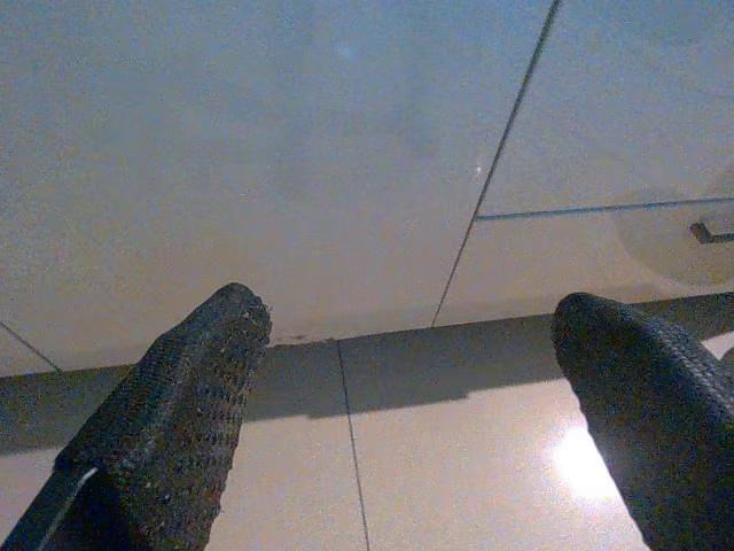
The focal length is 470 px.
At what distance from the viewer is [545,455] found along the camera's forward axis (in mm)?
724

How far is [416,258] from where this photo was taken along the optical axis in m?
0.574

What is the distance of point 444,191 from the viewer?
0.478 m

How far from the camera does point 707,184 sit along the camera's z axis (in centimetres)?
54.2

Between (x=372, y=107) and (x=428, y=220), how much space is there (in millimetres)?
168

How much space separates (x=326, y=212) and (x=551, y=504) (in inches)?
21.90

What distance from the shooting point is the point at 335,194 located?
45.5cm

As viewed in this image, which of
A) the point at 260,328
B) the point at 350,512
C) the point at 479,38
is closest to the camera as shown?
the point at 260,328

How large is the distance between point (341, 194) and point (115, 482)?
414 millimetres

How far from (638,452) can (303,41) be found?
326 mm

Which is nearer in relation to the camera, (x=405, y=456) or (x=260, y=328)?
(x=260, y=328)

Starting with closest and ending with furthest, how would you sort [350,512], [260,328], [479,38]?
1. [260,328]
2. [479,38]
3. [350,512]

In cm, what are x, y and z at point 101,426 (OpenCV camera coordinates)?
(-3.6, 2.0, 6.1)

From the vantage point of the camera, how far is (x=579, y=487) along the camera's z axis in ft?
2.300

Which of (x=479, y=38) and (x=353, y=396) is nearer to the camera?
(x=479, y=38)

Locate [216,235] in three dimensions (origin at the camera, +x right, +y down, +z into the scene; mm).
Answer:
(-159, -39, 476)

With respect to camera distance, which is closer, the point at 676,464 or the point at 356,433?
the point at 676,464

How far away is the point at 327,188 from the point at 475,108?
0.503ft

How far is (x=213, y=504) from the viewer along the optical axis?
0.252 feet

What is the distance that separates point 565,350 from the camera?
9.8 centimetres

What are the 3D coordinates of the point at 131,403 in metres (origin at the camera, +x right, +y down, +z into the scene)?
(-0.033, 0.018, 0.064)

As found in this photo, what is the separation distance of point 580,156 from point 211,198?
1.201 ft

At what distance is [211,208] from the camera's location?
1.453 ft
